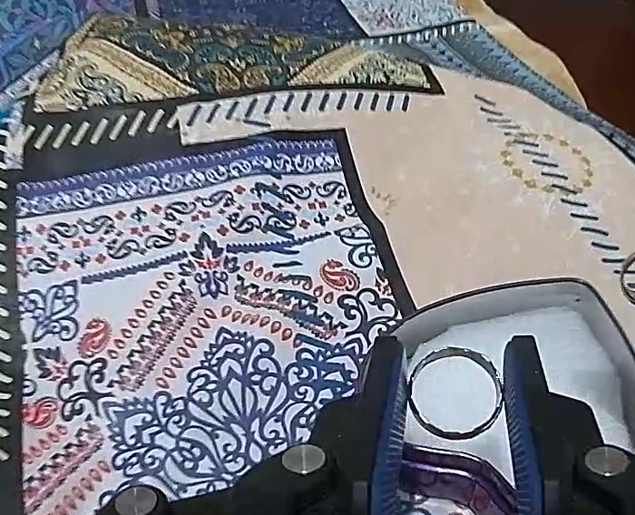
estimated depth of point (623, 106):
138.7 centimeters
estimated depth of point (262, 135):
27.5 centimeters
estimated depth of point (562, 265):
24.0 centimeters
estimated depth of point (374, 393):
10.1 centimeters
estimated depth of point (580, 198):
26.7 centimeters
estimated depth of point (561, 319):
19.3 centimeters
